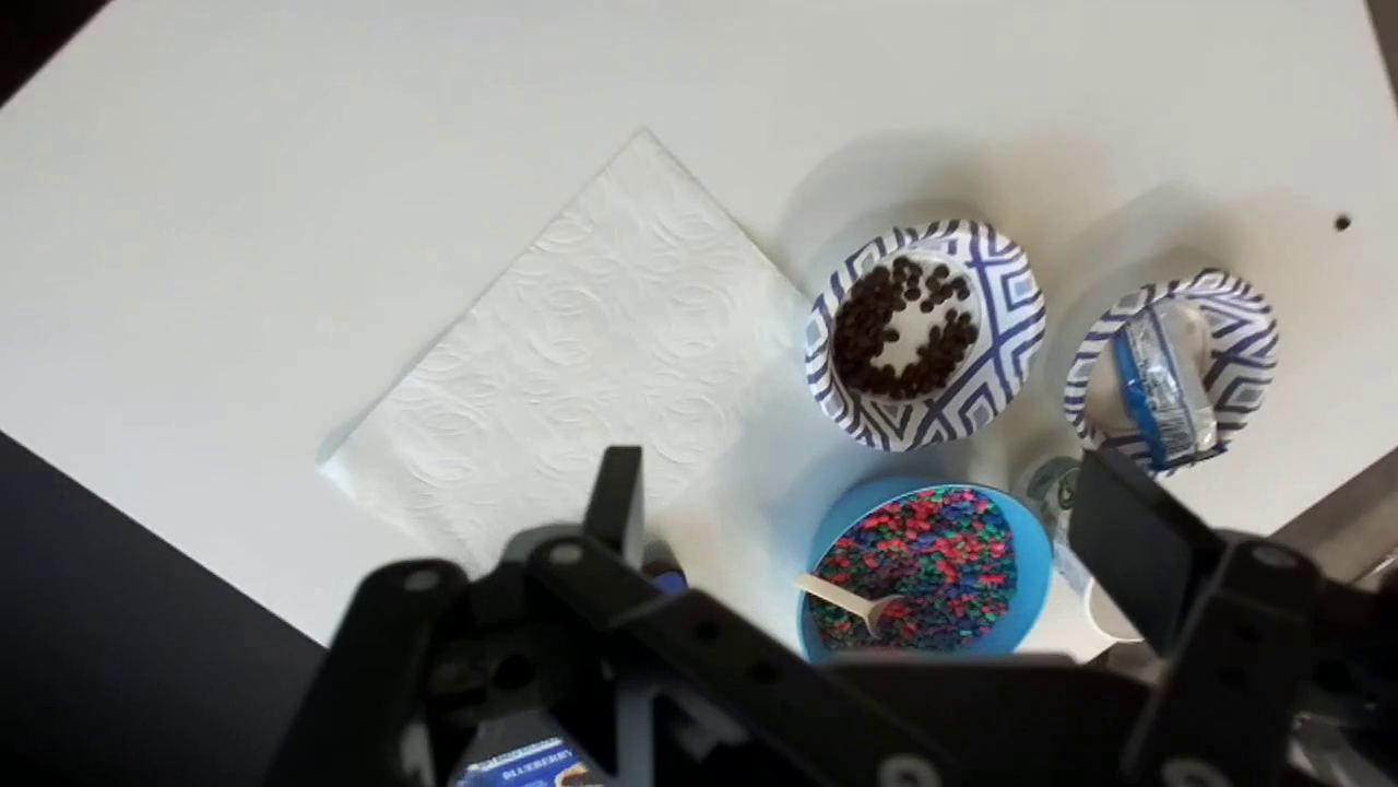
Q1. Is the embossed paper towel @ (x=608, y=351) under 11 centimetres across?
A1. no

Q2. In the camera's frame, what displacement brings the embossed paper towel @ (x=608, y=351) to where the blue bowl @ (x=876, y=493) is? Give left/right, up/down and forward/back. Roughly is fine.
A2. right 17 centimetres, down 9 centimetres, forward 3 centimetres

